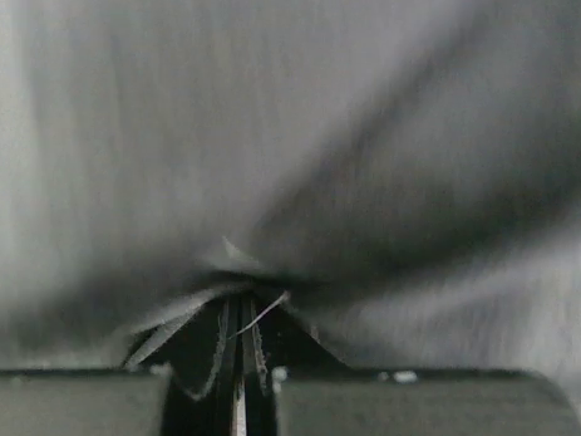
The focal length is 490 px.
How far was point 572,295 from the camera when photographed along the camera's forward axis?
4.89 inches

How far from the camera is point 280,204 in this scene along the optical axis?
0.12m

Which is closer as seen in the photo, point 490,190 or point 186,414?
point 186,414

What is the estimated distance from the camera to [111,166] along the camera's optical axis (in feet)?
0.38

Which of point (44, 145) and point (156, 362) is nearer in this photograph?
point (156, 362)

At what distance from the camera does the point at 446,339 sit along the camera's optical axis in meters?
0.13

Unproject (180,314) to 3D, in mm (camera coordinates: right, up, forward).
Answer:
(-30, -26, 132)

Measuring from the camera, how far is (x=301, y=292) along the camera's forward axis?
12.6 centimetres

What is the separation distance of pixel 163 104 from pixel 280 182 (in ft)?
0.11

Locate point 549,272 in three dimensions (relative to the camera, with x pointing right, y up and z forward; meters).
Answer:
(0.063, -0.013, 0.125)

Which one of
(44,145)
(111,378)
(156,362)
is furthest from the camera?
(44,145)

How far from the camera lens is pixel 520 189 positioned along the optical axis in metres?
0.12

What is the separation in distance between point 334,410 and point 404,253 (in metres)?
0.09

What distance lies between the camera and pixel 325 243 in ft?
0.40

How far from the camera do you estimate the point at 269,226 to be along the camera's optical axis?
121 mm

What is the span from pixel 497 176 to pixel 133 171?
0.09m

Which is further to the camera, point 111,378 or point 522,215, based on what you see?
point 522,215

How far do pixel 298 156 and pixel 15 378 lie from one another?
0.295 feet

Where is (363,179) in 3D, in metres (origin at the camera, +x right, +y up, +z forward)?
(0.017, 0.009, 0.118)

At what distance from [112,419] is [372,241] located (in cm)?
9.5

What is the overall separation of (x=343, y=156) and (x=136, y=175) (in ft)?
0.16

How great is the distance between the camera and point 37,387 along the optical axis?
33mm

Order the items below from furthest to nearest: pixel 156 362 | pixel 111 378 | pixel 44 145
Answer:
pixel 44 145, pixel 156 362, pixel 111 378
